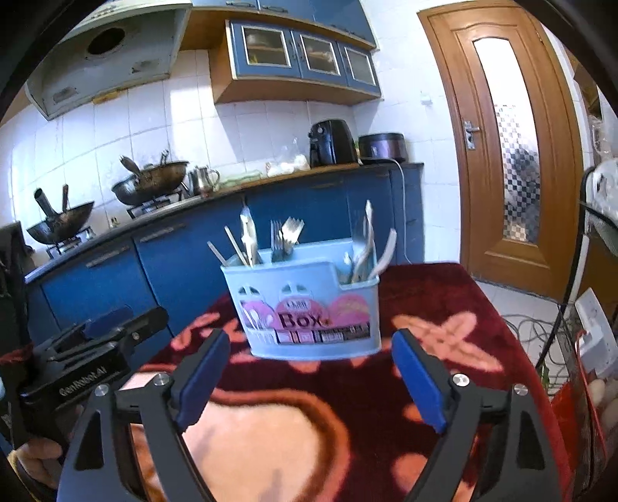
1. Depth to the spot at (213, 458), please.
Its depth is about 16.3 centimetres.
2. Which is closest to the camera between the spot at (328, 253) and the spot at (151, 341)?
The spot at (328, 253), I think.
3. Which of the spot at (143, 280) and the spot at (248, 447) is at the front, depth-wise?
The spot at (248, 447) is closer to the camera.
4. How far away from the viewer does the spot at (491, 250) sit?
About 118.6 centimetres.
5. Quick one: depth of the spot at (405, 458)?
Roughly 14.1 centimetres from the viewpoint.
